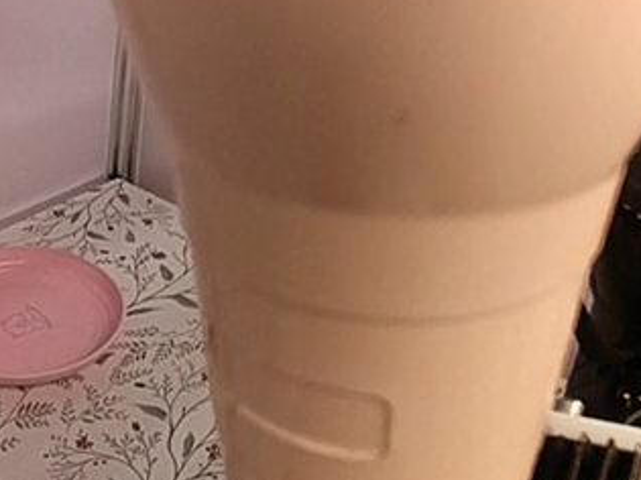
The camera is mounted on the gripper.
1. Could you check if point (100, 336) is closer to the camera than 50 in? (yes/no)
yes
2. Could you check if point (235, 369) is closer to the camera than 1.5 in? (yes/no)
no
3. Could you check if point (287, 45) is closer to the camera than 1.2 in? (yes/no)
no
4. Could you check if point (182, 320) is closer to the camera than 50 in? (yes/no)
yes
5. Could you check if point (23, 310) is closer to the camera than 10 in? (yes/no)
no
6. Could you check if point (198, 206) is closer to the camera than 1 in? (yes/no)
no
